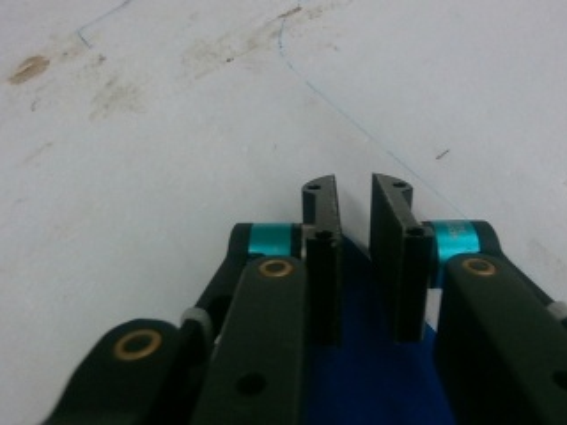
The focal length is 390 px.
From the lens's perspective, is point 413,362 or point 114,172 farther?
point 114,172

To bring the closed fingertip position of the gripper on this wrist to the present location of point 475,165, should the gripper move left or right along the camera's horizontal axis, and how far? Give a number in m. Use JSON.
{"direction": "right", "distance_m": 0.043}

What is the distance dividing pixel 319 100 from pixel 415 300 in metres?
0.08

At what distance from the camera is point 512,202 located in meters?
0.11

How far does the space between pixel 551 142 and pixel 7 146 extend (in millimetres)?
187

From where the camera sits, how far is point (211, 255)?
0.12m

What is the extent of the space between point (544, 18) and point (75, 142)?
0.594 ft

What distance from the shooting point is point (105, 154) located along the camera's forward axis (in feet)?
0.45

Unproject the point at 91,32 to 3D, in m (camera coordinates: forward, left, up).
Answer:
(0.167, 0.080, 0.075)

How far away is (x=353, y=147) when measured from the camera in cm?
12.6

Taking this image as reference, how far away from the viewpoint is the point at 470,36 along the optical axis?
0.14m

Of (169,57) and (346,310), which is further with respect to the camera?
(169,57)

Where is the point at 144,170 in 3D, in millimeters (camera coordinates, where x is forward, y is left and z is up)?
(133, 46, 14)

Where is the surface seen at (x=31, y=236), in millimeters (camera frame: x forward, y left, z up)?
(128, 79, -8)

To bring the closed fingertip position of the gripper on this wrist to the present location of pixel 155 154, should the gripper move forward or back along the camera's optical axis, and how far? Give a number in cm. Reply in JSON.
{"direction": "forward", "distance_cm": 2.4}

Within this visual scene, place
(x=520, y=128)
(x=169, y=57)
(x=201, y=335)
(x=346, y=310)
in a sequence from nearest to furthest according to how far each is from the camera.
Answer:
(x=201, y=335) → (x=346, y=310) → (x=520, y=128) → (x=169, y=57)

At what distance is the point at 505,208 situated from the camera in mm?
110

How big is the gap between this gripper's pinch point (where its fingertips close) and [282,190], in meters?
0.03

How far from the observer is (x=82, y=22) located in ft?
0.56

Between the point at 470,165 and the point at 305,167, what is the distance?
5.2 centimetres

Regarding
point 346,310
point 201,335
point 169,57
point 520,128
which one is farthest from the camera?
point 169,57

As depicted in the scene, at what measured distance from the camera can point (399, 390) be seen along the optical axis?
0.08 meters

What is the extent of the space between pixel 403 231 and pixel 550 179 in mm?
71

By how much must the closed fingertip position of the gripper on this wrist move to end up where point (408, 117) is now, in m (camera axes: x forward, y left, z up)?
(0.017, -0.025, 0.039)

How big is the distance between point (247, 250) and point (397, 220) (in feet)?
0.11

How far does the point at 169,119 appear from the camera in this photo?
14.1cm

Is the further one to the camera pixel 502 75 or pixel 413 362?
pixel 502 75
